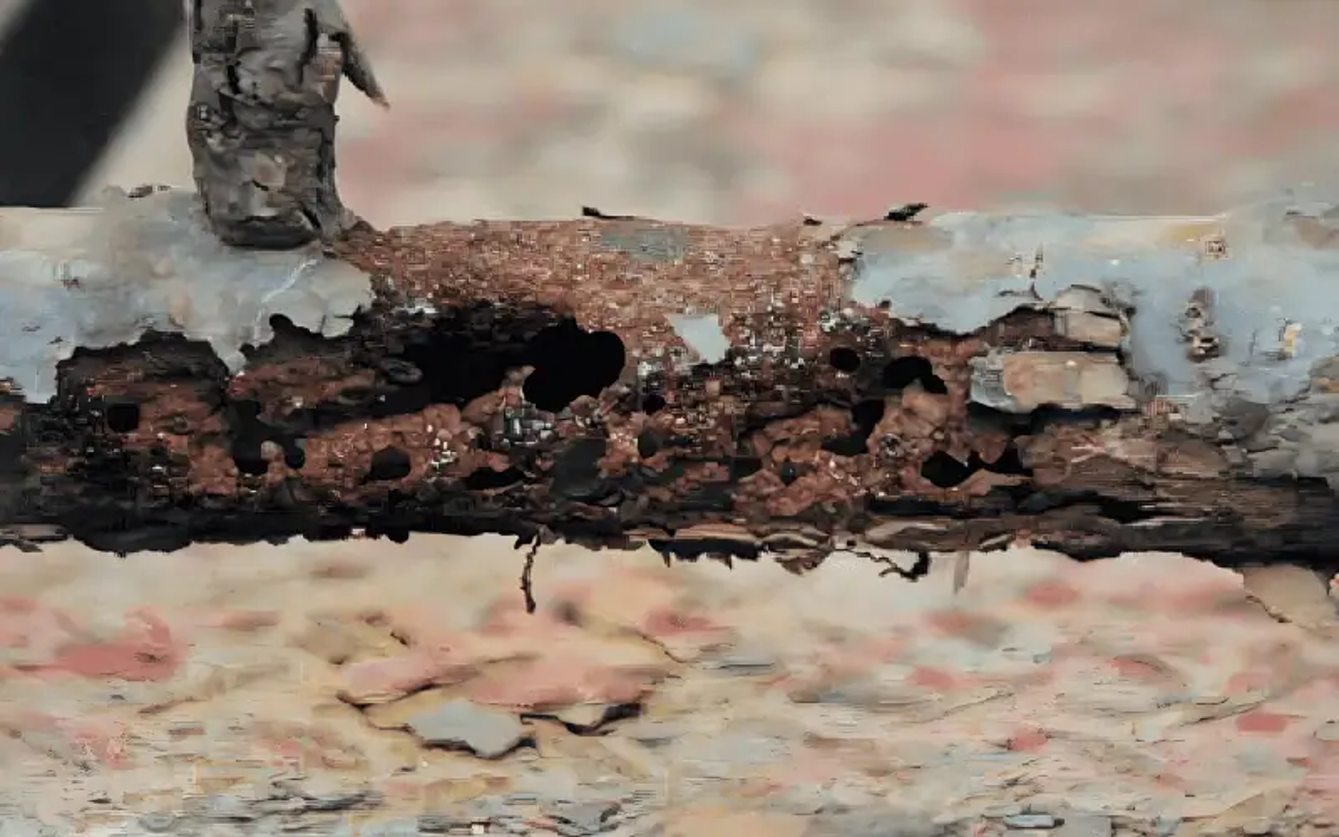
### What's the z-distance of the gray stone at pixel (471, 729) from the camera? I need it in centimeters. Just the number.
40

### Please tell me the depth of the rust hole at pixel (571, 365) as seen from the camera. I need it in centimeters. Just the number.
28

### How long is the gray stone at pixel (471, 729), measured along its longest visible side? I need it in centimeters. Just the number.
2

